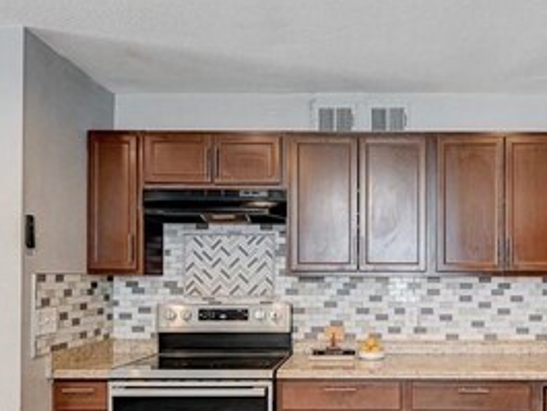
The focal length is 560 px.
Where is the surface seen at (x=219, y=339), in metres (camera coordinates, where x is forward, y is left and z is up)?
(3.33, 0.30, -0.80)

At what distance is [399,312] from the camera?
3285 millimetres

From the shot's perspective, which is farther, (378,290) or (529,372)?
(378,290)

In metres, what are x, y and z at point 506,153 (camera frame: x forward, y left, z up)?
(3.05, -1.31, 0.28)

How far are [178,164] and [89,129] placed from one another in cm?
53

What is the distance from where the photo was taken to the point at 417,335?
10.6ft

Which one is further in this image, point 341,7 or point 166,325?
point 166,325

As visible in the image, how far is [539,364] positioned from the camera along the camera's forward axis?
107 inches

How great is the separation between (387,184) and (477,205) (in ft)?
1.71

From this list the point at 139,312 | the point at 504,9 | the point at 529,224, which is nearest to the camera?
the point at 504,9

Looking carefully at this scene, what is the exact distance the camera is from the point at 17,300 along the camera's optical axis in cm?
267

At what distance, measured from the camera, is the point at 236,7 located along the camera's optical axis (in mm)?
2485

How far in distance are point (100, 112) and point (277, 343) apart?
5.56 feet

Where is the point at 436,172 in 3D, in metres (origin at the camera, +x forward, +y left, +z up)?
(3.10, -0.92, 0.18)

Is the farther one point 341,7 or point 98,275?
point 98,275

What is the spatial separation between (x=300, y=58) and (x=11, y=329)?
1.86 metres

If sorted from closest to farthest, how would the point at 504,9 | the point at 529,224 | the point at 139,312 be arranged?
1. the point at 504,9
2. the point at 529,224
3. the point at 139,312

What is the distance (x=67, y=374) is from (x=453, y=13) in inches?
95.7

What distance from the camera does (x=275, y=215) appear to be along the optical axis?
10.7 feet

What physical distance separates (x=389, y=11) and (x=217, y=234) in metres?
1.67

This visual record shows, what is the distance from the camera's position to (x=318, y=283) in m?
3.37

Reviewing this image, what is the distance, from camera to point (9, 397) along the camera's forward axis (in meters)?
2.61

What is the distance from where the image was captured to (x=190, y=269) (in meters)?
3.49
